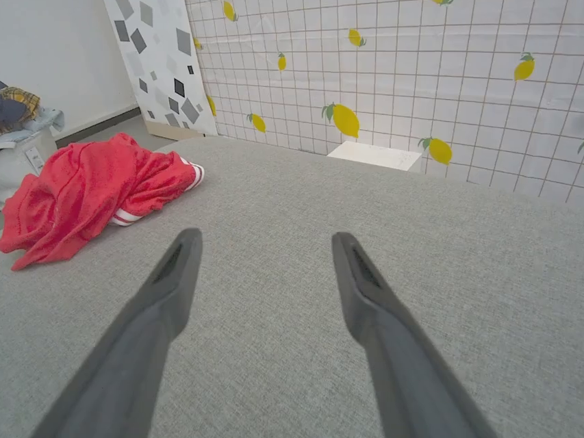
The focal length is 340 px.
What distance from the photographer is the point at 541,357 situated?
0.20 m

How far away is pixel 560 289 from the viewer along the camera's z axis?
24.0cm

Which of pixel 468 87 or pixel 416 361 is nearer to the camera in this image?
pixel 416 361

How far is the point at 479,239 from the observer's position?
29.1cm

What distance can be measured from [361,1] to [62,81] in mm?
1673

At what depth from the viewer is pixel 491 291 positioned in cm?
24.3

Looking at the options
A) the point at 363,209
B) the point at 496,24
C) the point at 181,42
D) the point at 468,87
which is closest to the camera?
the point at 363,209

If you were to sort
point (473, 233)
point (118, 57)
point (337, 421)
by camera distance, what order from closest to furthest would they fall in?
point (337, 421), point (473, 233), point (118, 57)

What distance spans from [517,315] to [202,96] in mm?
1283

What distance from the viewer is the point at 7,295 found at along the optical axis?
0.29 meters

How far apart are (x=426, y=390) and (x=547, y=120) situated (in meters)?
0.84

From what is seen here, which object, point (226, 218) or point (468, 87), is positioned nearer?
point (226, 218)

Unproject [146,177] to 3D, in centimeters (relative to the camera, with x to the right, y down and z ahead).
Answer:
(-16.5, -4.7, 37.0)

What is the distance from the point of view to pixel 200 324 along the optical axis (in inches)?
9.42

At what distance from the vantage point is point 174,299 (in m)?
0.08

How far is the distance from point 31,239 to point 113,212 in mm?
87

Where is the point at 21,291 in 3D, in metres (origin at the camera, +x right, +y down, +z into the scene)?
(-0.257, 0.070, 0.295)

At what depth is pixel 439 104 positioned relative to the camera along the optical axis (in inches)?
31.86

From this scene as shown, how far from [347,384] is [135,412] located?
162 mm

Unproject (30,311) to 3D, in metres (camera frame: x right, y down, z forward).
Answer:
(-0.229, 0.082, 0.273)

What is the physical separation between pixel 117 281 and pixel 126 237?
0.220 feet

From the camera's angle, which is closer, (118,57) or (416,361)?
(416,361)

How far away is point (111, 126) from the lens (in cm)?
194.1
